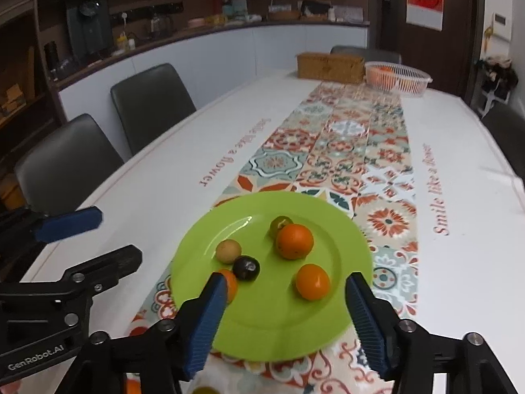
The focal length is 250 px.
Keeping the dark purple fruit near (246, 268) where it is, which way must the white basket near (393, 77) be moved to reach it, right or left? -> left
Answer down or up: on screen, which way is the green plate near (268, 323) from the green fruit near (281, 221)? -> down
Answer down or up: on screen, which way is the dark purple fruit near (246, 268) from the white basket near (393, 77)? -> down
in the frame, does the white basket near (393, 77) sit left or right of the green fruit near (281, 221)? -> right
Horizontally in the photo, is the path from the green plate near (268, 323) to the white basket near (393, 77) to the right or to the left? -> right
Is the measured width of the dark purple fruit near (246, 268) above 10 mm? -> Yes.
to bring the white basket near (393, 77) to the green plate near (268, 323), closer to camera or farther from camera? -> closer
